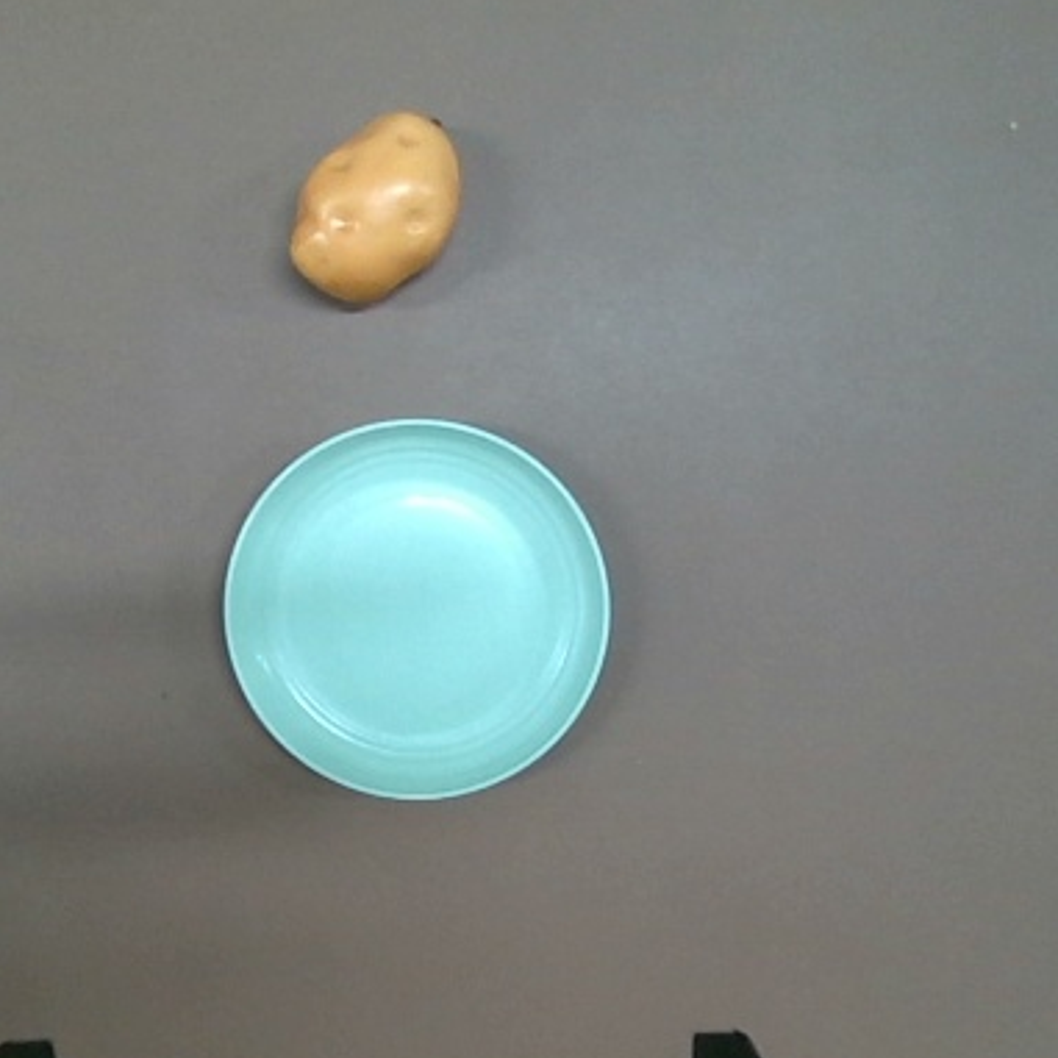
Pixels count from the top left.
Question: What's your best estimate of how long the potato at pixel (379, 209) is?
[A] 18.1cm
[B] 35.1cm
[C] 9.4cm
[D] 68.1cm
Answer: [C] 9.4cm

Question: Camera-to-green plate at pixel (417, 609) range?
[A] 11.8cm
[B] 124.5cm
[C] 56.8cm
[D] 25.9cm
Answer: [C] 56.8cm

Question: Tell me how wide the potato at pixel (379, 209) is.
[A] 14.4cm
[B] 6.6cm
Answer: [B] 6.6cm

